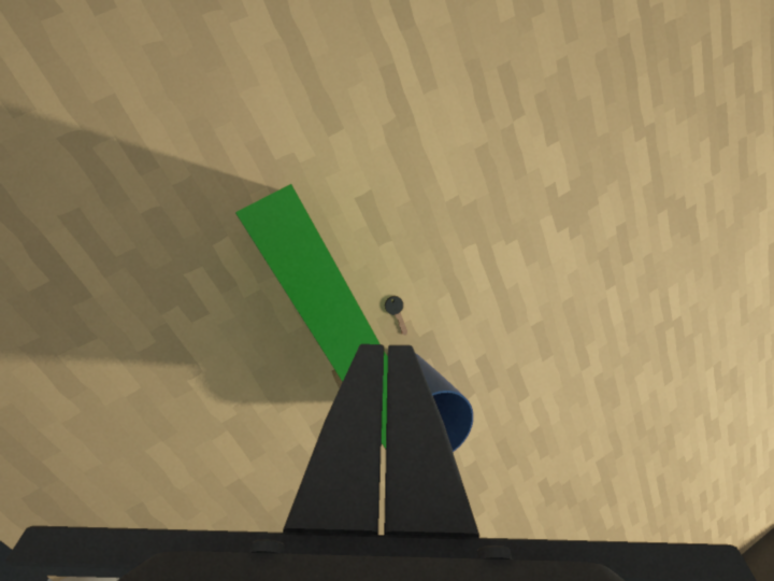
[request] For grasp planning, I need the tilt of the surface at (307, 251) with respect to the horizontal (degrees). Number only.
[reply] 0
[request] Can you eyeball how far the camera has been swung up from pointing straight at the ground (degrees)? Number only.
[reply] 23
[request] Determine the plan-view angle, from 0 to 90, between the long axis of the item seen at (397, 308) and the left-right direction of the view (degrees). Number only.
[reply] 60
